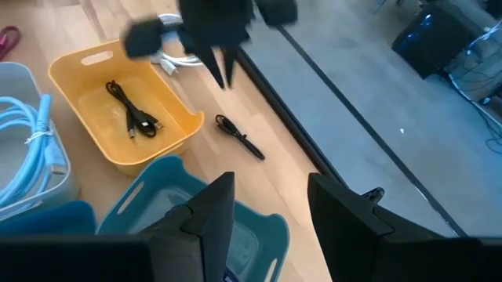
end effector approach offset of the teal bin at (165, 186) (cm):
23.1
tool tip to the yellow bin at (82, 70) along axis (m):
0.313
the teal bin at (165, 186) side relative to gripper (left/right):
left
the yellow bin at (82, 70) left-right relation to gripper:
left
